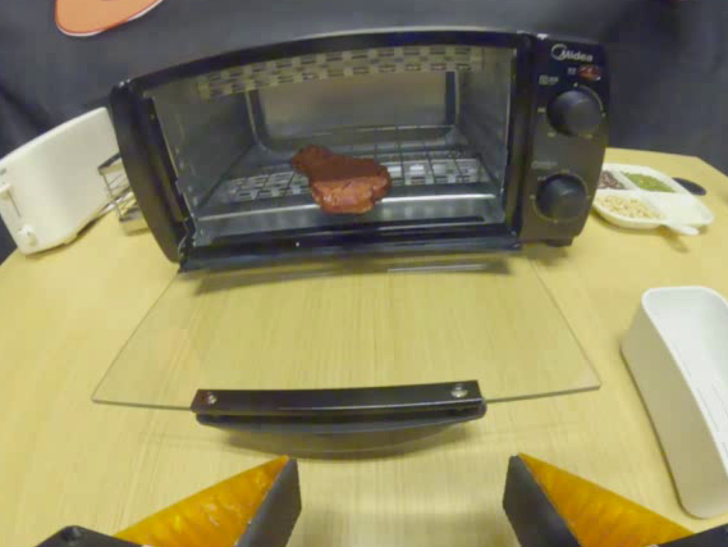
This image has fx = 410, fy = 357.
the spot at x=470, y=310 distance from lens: 0.271 metres
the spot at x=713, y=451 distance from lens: 0.110 metres
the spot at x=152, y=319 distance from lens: 0.292 metres
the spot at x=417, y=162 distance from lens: 0.389 metres
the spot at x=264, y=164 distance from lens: 0.417 metres
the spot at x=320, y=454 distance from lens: 0.183 metres
